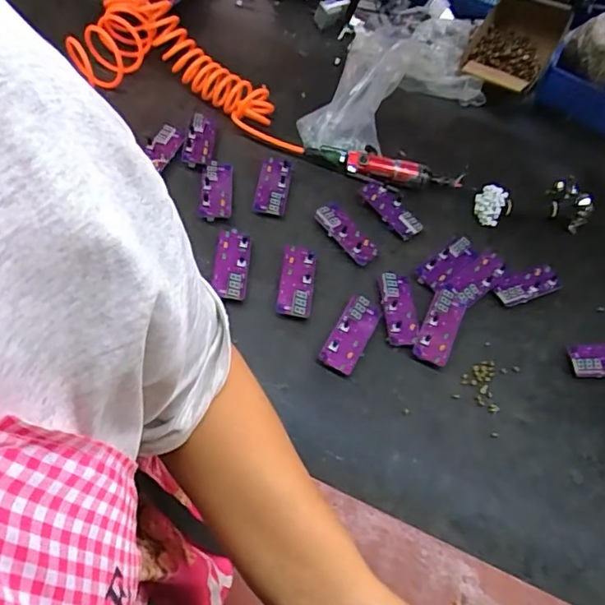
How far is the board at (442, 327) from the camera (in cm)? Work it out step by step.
Edges: (453, 289), (427, 363)
True size ≈ 11.0 cm
Size in the image = √((453 - 427)² + (363 - 289)²) = 78 px
Focal length ≈ 540 px
Distance from the camera = focal length × true size / size in the image = 540 × 11.0 / 78 = 76.2 cm
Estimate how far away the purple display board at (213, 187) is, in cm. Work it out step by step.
Edges: (216, 161), (212, 221)
True size ≈ 9.4 cm
Size in the image = √((216 - 212)² + (221 - 161)²) = 60 px
Distance from the camera = focal length × true size / size in the image = 540 × 9.4 / 60 = 84.6 cm
